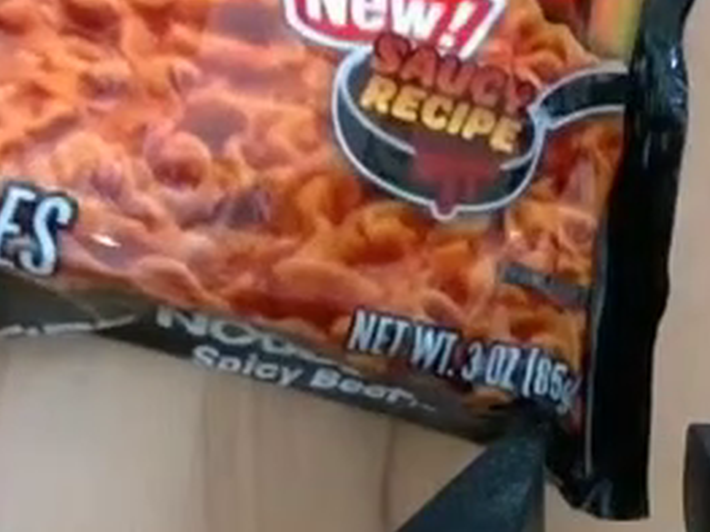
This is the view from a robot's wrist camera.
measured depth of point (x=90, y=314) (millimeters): 104
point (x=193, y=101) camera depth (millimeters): 100
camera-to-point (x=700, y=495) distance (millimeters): 88
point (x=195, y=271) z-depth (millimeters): 98
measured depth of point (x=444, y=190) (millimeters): 98
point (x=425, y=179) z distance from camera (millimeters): 98
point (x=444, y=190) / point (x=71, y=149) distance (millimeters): 39
